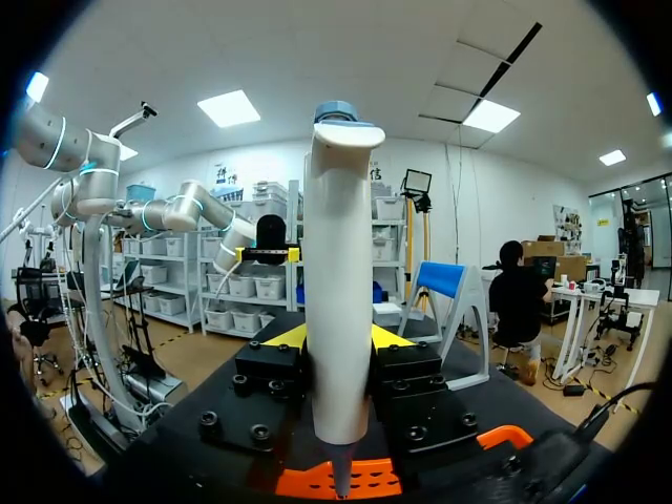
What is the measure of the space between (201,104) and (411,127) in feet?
8.322

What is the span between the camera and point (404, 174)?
2.738 meters

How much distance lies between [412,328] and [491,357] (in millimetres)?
1702

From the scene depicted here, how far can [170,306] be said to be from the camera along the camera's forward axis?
2.323 m

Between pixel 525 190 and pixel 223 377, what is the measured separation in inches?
167.05

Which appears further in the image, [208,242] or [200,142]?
[200,142]

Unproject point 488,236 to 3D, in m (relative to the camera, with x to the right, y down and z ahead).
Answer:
(2.136, -0.120, 2.673)

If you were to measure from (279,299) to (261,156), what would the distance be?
1966 millimetres

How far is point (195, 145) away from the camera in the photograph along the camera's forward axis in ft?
8.577

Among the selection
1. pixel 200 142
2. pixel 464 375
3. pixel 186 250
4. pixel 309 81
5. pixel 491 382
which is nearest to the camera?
pixel 491 382

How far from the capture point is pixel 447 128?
2.342 m

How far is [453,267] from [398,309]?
0.466 m

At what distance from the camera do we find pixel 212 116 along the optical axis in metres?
1.951

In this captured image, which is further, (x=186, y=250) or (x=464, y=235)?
(x=464, y=235)

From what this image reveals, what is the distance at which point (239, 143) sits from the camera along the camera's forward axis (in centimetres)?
279.6

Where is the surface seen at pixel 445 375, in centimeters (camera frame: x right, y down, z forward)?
(25.0, 30.9, 41.6)

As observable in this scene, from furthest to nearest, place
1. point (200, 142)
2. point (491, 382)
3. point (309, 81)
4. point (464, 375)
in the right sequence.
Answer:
point (200, 142)
point (309, 81)
point (464, 375)
point (491, 382)

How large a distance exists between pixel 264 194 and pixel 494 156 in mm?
3420

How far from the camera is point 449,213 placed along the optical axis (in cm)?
269.2

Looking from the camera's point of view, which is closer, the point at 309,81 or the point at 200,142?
the point at 309,81

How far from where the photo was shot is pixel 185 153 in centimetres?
280.8

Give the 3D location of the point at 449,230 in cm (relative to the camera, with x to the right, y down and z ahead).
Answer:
(145.1, -19.4, 268.1)

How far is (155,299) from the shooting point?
7.648 feet
